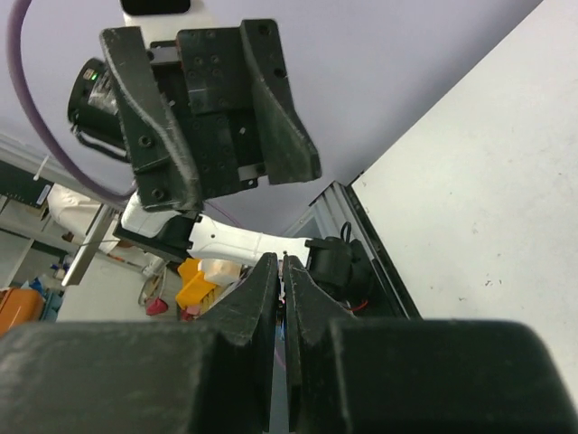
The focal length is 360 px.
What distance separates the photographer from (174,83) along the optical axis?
0.711ft

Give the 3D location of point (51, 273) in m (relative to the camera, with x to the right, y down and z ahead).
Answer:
(-1.647, 0.403, 2.453)

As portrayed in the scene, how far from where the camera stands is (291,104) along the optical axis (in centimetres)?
18.1

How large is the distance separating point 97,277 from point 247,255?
2349 mm

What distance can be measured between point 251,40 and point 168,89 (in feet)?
0.192

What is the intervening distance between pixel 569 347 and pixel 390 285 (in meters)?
0.254

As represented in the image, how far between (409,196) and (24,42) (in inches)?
26.81

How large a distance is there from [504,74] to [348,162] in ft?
1.105

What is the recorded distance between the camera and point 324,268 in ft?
1.795

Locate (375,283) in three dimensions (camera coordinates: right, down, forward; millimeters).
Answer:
(154, 118, 621)

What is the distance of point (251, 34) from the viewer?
0.684 feet

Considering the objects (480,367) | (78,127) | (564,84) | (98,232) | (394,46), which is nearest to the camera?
(480,367)

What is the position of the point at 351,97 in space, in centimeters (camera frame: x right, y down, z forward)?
(13.0, -23.8, 71.4)

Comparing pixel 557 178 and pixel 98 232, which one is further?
pixel 98 232

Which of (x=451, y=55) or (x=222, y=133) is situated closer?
(x=222, y=133)

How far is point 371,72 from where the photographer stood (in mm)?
687

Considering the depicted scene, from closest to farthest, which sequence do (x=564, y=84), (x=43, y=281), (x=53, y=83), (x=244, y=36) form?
(x=244, y=36), (x=564, y=84), (x=53, y=83), (x=43, y=281)

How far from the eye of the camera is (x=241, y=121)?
9.07 inches

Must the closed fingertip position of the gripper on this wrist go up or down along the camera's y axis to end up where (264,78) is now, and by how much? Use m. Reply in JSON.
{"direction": "up", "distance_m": 0.094}

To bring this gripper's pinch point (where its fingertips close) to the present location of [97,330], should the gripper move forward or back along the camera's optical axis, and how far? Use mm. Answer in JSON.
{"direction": "back", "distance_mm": 116}

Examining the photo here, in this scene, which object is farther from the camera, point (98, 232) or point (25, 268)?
point (25, 268)

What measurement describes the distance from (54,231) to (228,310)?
9.783 ft

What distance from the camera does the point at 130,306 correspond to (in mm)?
2477

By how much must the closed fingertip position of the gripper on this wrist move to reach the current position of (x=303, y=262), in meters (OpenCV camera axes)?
(0.029, 0.054, 0.403)

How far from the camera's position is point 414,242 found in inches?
23.72

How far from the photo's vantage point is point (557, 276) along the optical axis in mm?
424

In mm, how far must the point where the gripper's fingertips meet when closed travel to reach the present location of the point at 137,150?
108
